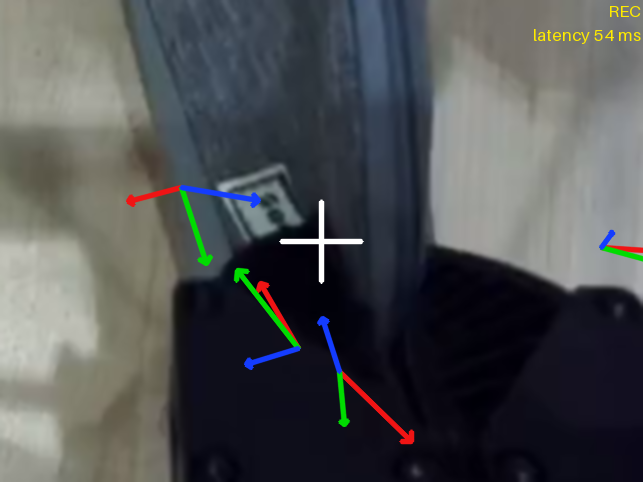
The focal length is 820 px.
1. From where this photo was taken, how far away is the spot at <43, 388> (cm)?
Around 23.5 cm
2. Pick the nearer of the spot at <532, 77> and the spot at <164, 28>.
The spot at <164, 28>
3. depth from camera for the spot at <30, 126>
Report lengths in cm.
Around 23.8 cm
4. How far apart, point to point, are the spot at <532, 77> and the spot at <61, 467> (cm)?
Around 19.8 cm
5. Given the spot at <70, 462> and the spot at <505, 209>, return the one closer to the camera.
The spot at <70, 462>
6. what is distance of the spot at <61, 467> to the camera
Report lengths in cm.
Around 23.6 cm
